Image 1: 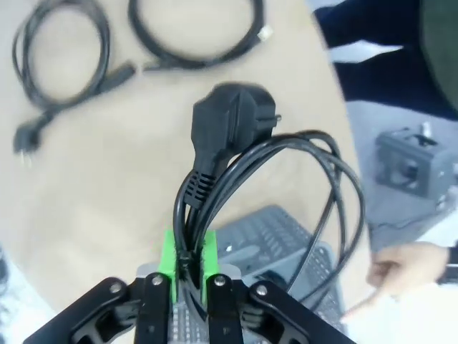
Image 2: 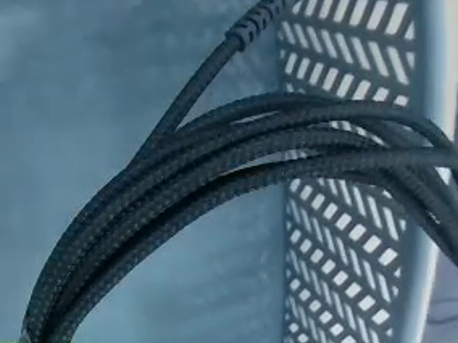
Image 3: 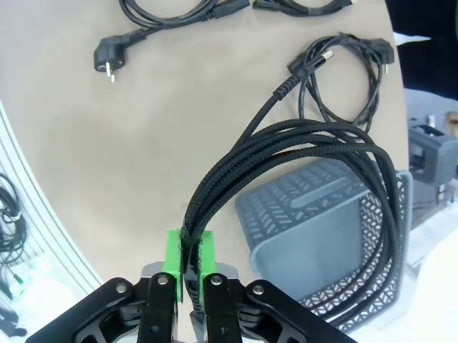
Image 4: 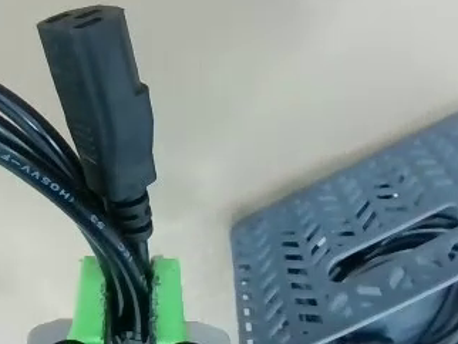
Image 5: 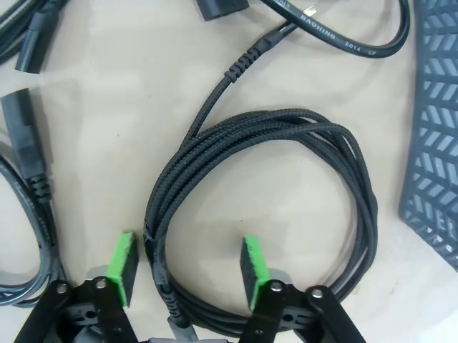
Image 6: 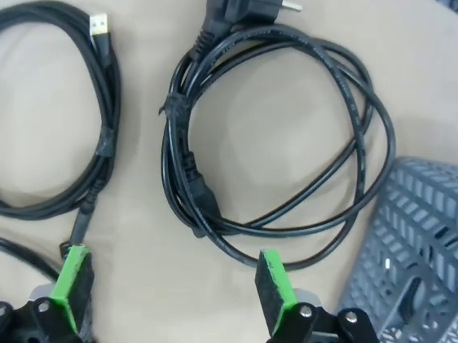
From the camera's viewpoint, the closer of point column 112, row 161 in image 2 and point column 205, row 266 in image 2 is point column 112, row 161 in image 2.
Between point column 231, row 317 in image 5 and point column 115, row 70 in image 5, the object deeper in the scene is point column 231, row 317 in image 5.
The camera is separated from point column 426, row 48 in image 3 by 49.7 cm.
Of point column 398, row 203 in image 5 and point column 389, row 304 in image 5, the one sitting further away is point column 389, row 304 in image 5.
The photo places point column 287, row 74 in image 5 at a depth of 12.7 cm.
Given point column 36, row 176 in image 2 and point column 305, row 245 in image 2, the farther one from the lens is point column 305, row 245 in image 2.
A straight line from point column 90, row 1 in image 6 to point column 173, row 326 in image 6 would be 28.1 cm long.
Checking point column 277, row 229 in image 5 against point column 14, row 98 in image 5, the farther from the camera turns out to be point column 277, row 229 in image 5.
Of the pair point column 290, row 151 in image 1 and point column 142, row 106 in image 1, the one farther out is point column 290, row 151 in image 1.
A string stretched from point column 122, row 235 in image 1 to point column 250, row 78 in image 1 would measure 27.4 cm.
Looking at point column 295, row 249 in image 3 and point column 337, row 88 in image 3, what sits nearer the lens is point column 337, row 88 in image 3.
